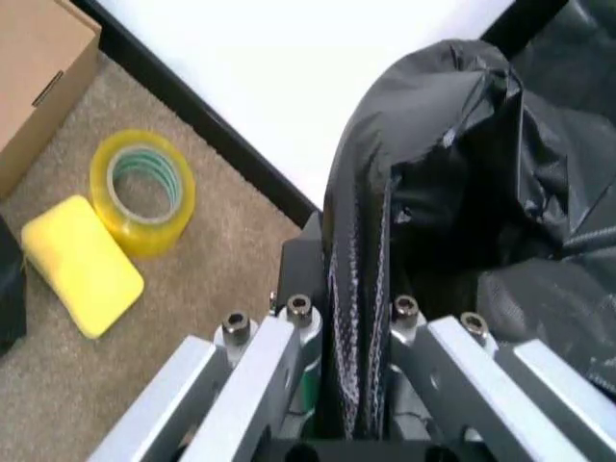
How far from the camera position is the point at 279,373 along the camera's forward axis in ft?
0.23

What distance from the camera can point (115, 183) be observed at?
1.310 feet

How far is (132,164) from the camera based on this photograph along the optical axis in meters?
0.41

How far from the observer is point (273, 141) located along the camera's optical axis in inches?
18.87

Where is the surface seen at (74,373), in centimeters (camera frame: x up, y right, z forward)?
(-11.0, -24.1, 32.1)

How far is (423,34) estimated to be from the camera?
344 mm

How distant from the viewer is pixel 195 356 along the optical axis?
74 mm

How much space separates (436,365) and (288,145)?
0.43 meters

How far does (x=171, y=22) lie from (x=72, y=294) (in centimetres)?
27.9

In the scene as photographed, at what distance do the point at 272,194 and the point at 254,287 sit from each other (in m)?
0.13

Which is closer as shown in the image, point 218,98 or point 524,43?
point 524,43

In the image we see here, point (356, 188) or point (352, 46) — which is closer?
point (356, 188)

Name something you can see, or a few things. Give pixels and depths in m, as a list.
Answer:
- garbage bag (358, 289): 0.091 m
- yellow sponge (83, 279): 0.330 m

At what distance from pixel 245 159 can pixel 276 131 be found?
0.07 meters

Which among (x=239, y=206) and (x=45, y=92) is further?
(x=239, y=206)

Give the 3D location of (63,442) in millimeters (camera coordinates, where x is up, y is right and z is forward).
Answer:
(-152, -236, 300)

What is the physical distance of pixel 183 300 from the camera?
16.12 inches

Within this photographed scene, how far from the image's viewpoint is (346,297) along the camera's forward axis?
91 millimetres
